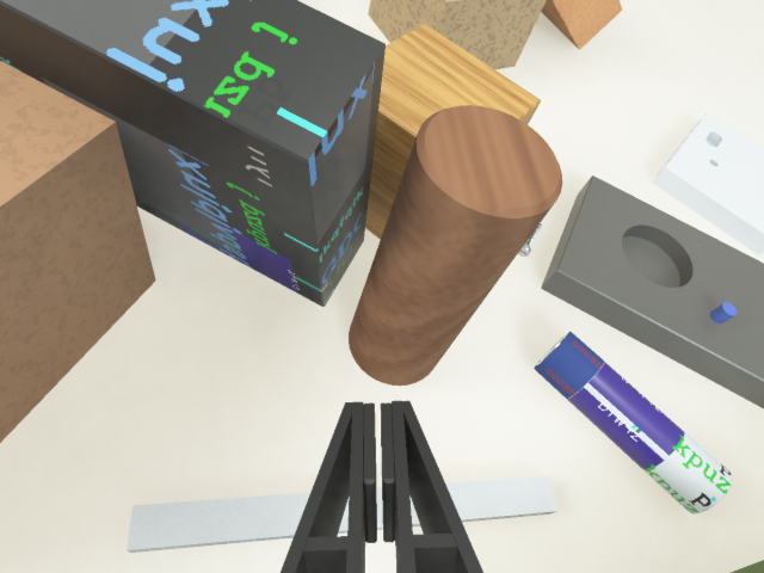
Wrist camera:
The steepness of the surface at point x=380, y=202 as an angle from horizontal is 90°.
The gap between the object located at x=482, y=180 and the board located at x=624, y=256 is 0.052 m.
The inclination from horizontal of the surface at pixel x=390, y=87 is 0°.
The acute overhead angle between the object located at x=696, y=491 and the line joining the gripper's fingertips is 46°.
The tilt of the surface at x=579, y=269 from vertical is 90°.
